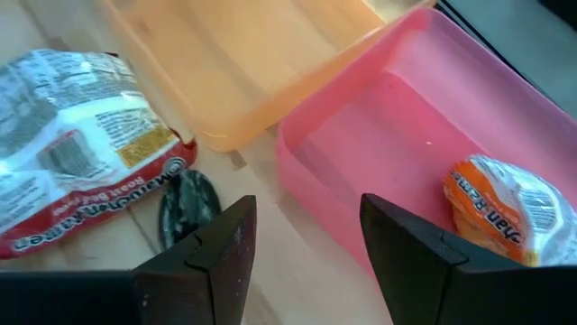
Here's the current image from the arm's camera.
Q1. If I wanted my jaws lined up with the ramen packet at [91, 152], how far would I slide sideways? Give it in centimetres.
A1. Approximately 12.1 centimetres left.

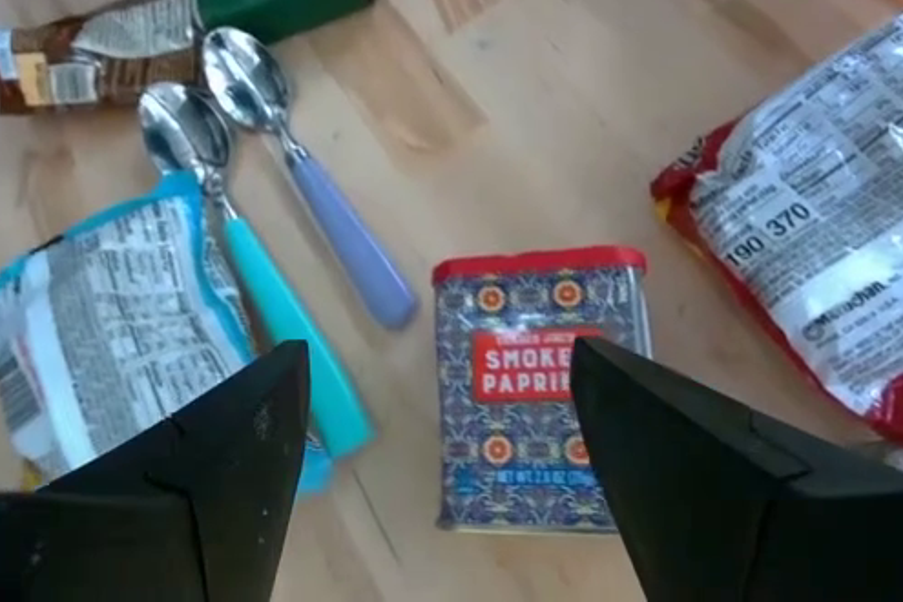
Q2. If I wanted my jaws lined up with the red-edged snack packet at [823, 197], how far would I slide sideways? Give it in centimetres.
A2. Approximately 11.7 centimetres right.

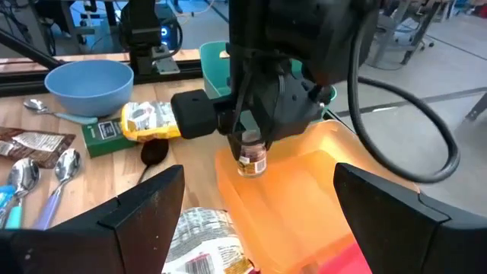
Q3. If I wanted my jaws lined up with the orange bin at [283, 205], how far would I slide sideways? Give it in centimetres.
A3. Approximately 5.3 centimetres right.

